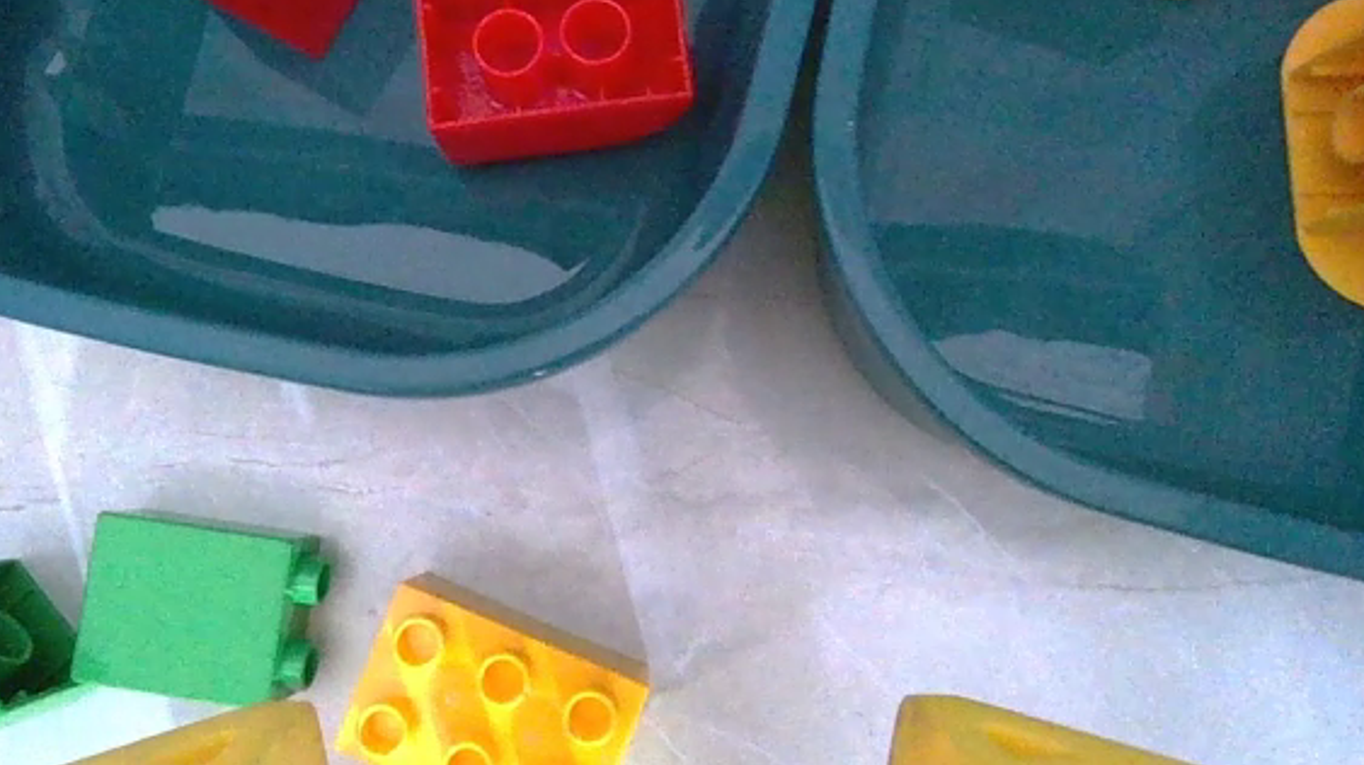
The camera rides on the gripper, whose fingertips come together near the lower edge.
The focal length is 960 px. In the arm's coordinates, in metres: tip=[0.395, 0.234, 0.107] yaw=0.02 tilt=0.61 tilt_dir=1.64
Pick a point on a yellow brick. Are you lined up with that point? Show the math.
Yellow brick: pixel (493, 742)
Spot straight below the gripper: (620, 650)
Gap right in the image ~ -0.021 m
Gap up in the image ~ -0.015 m
Image right, in the arm's axes = (cos(yaw), sin(yaw)) = (cos(0.02), sin(0.02)) = (1.000, 0.020)
Image up, in the arm's axes = (-sin(yaw), cos(yaw)) = (-0.020, 1.000)
Move = gap right * image right + gap up * image up = -0.021 * (1.000, 0.020) + (-0.015) * (-0.020, 1.000) = (-0.021, -0.015) m
New position = tip + move = (0.395, 0.234) + (-0.021, -0.015) = (0.374, 0.219) m
Distance to move = sqrt((-0.021)**2 + (-0.015)**2) = 0.026 m
Lined up (within 0.02 m)? 0.026 >= 0.02, so no
